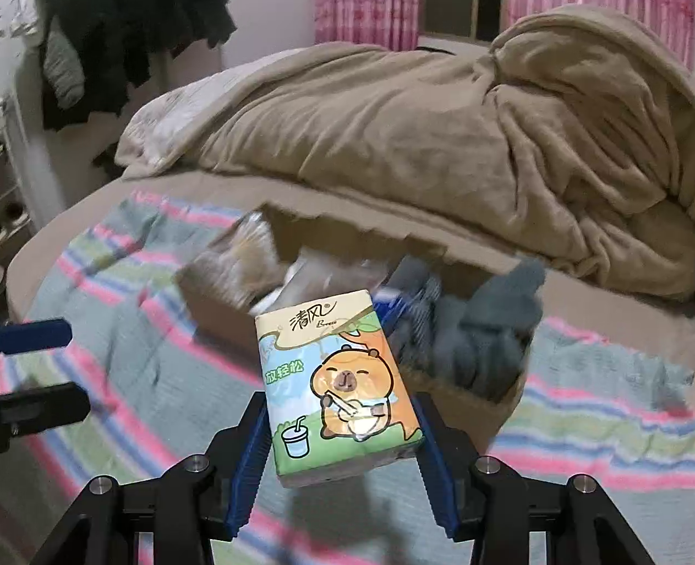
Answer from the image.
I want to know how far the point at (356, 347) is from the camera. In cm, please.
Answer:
Roughly 11.1 cm
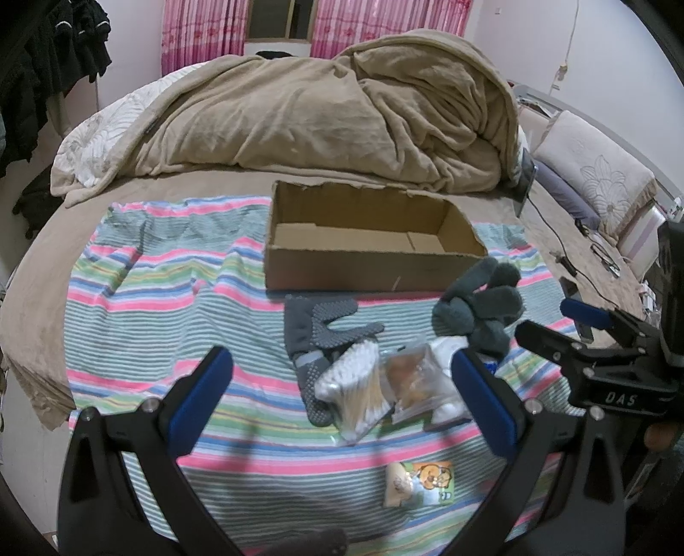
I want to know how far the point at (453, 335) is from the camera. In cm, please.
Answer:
Roughly 26.5 cm
